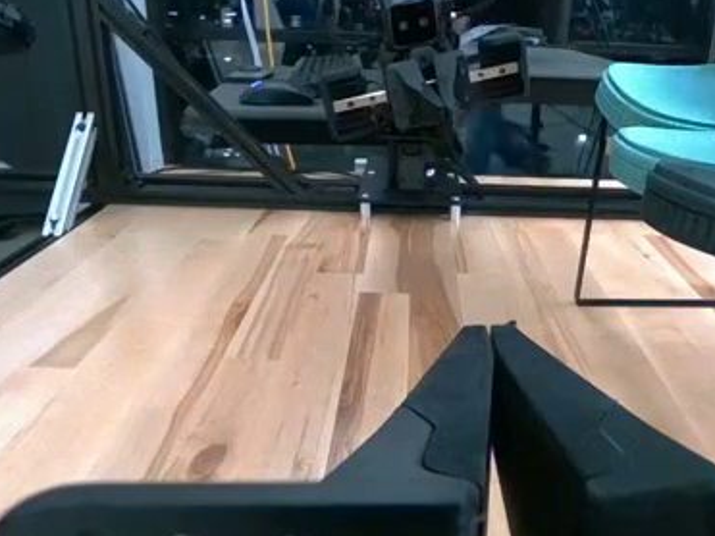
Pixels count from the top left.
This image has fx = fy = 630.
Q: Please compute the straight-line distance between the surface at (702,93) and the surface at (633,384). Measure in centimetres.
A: About 20.7cm.
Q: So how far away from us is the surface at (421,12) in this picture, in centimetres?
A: About 54.1cm.
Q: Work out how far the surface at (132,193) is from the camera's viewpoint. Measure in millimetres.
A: About 788mm.
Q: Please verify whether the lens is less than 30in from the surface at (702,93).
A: Yes.
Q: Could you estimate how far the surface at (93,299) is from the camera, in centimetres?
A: About 55.0cm.
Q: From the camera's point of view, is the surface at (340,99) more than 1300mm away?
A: No.
